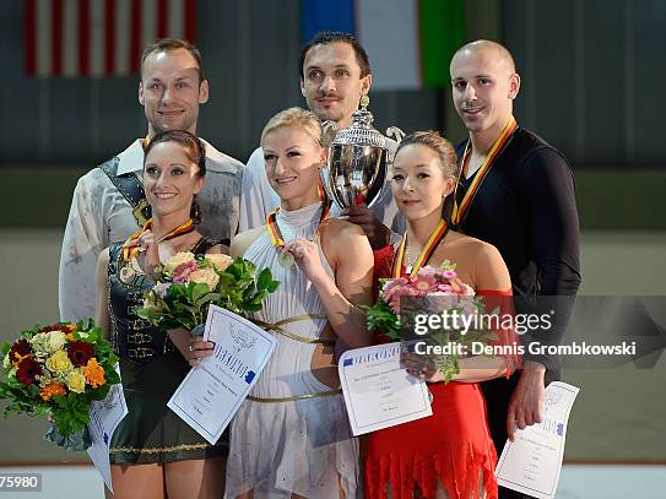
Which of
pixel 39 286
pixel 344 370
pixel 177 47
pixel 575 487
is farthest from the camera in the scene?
pixel 39 286

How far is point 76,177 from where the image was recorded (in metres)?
17.4

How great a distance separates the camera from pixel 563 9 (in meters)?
17.8

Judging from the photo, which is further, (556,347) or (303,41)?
(303,41)

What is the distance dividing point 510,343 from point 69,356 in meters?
1.24

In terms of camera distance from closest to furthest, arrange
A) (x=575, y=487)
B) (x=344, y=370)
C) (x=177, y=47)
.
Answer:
(x=344, y=370), (x=177, y=47), (x=575, y=487)

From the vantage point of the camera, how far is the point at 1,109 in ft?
58.4

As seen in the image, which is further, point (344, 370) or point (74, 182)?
point (74, 182)

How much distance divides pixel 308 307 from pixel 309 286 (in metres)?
0.06

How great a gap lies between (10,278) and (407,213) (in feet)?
35.0

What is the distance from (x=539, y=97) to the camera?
1775 cm

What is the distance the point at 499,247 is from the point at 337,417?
93 centimetres

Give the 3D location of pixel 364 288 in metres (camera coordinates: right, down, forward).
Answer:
(0.09, 0.11, 6.38)

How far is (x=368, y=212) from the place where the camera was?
673 cm

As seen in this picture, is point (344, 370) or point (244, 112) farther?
point (244, 112)

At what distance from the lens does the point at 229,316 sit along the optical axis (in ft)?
20.5

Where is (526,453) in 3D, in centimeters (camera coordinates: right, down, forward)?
(56, 58, 654)

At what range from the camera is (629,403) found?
1491 centimetres

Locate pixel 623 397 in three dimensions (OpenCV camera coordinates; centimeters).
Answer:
(191, 98, 1501)

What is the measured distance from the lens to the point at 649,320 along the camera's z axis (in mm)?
7746

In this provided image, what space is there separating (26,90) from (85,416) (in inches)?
455

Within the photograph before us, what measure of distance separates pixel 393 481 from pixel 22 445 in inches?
317

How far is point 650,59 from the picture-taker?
17.7 metres
